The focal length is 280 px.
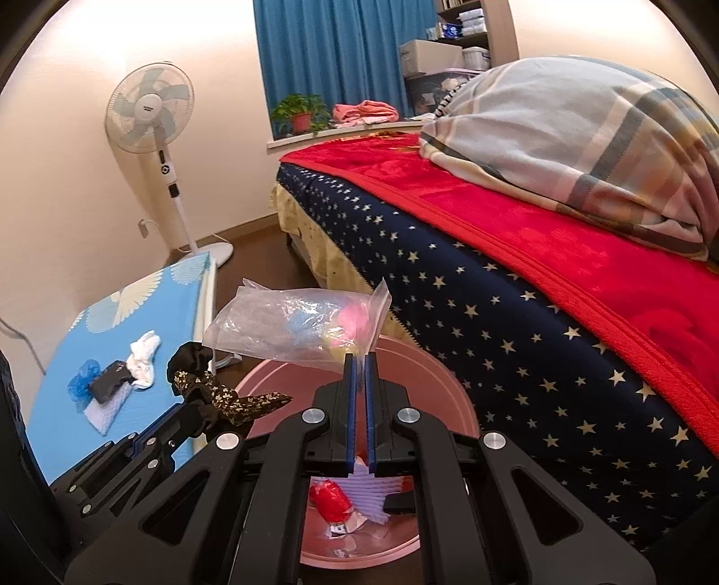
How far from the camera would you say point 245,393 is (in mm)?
273

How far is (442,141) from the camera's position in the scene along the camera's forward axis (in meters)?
0.375

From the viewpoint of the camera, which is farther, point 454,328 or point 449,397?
point 449,397

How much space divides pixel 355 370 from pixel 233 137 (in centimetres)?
157.6

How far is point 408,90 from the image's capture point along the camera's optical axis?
1.961 m

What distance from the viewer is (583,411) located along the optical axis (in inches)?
4.42

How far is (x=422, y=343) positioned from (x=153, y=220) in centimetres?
155.6

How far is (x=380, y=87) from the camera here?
1.880 meters

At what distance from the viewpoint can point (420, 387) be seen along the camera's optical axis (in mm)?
292

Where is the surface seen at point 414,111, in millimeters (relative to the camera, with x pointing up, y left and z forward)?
(1669, -500, 2064)

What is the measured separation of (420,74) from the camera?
1.684m

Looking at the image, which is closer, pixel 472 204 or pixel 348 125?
pixel 472 204

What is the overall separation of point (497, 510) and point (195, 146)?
1.660 m

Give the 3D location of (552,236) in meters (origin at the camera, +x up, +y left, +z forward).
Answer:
(0.049, -0.157, 0.181)

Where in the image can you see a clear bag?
(292,329)

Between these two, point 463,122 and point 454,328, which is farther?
point 463,122

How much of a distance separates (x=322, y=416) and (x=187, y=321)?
1.208 ft

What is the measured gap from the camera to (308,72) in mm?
1620
